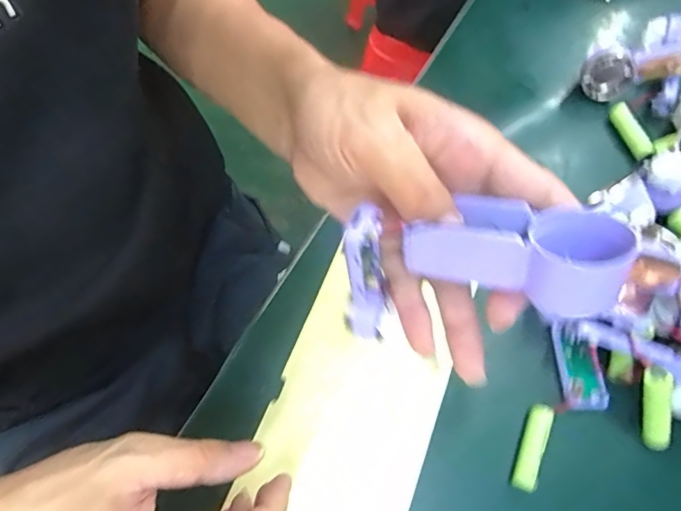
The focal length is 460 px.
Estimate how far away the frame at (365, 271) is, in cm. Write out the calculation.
Edges: (363, 203), (368, 339)
Actual span ≈ 7.1 cm
Span in pixels = √((368 − 363)² + (339 − 203)²) = 136 px
Depth = focal length × actual span ÷ span in pixels = 460 × 7.1 ÷ 136 = 24.0 cm
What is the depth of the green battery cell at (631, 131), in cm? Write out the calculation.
Edges: (613, 104), (647, 156)
Actual span ≈ 5.3 cm
Span in pixels = √((647 − 613)² + (156 − 104)²) = 62 px
Depth = focal length × actual span ÷ span in pixels = 460 × 5.3 ÷ 62 = 39.3 cm
